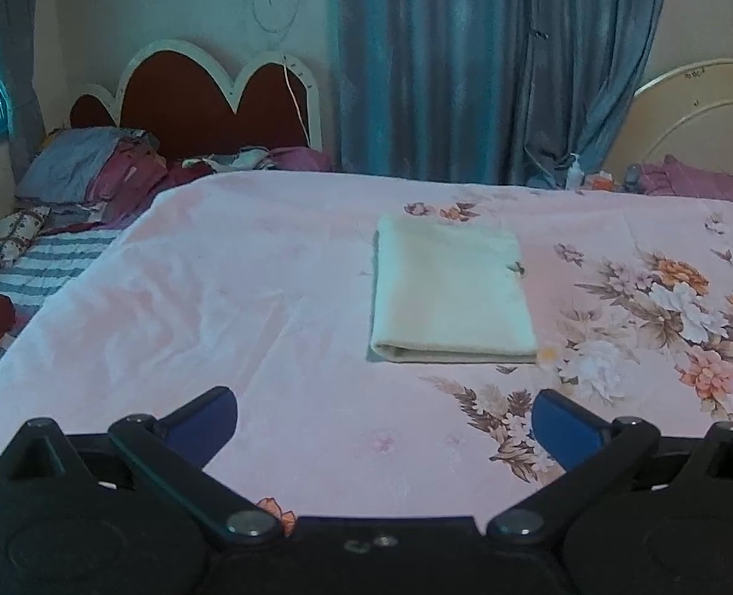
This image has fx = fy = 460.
* **the spot at pixel 527,569 depth value:** 0.05 metres
* **sensor-to-spot at pixel 552,171 distance:** 1.74 metres
* **camera depth of the spot at pixel 115,44:** 1.73 metres
* **nearer item, the spot at pixel 20,472 vs the spot at pixel 228,326:** the spot at pixel 20,472
* **camera-to-spot at pixel 178,79 distance:** 1.78 metres
* **the spot at pixel 20,472 to the spot at pixel 115,44 straight line:** 2.40 metres
* **straight-line distance the spot at pixel 228,326 to the spot at pixel 527,569:** 0.49 metres
